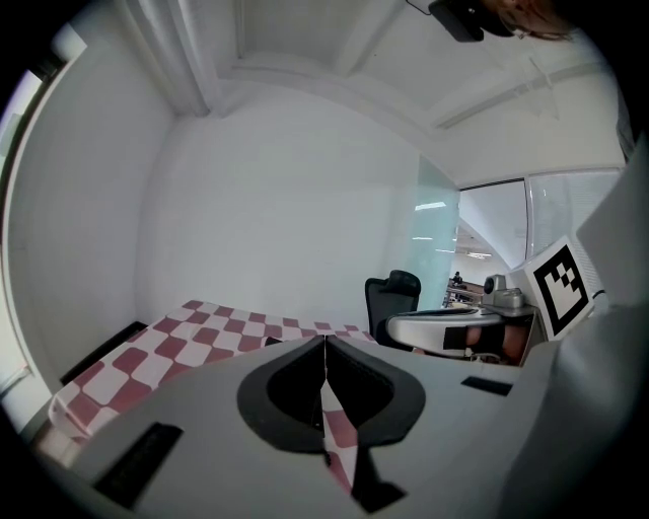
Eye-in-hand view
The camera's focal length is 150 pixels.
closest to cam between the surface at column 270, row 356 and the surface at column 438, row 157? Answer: surface at column 270, row 356
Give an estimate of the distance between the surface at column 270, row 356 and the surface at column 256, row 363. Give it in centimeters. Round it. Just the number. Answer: 1
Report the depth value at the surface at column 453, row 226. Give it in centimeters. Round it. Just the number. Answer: 160
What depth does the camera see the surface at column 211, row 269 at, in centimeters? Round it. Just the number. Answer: 101
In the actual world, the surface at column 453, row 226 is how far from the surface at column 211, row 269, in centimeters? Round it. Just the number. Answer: 264
